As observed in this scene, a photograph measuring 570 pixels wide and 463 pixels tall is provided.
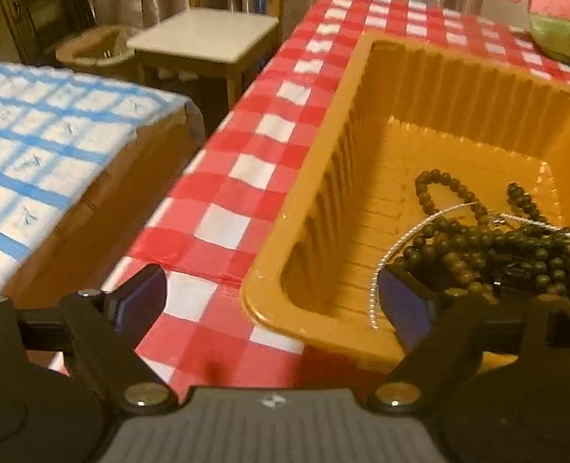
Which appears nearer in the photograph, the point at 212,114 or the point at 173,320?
the point at 173,320

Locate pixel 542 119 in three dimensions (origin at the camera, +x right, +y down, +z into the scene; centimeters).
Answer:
(21.9, -8.6, 30.6)

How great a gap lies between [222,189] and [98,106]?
71.7 cm

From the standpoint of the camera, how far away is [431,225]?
0.240 metres

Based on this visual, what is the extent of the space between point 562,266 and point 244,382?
0.592 ft

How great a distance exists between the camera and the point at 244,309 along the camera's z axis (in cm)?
15.5

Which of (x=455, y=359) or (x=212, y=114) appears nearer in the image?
(x=455, y=359)

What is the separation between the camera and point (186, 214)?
27.1 cm

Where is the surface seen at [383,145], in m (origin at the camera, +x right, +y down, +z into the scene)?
(0.078, -0.066, 0.326)

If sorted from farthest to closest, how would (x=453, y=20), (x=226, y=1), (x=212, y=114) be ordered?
(x=226, y=1)
(x=212, y=114)
(x=453, y=20)

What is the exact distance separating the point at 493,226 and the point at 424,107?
0.126 meters

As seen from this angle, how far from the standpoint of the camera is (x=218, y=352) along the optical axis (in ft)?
0.686

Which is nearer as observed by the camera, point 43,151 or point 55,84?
point 43,151

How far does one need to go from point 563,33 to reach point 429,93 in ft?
1.003

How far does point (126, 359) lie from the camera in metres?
0.071

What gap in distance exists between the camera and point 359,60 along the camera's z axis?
0.287 m

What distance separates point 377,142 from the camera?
32.3 centimetres

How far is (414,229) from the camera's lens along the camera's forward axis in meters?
0.255

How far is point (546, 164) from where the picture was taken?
31.9cm

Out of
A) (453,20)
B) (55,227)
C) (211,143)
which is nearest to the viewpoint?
(211,143)

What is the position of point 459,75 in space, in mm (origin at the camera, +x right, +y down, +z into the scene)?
(142, -121, 309)

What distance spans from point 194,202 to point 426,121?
20.2cm

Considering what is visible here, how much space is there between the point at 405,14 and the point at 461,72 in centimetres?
29.6
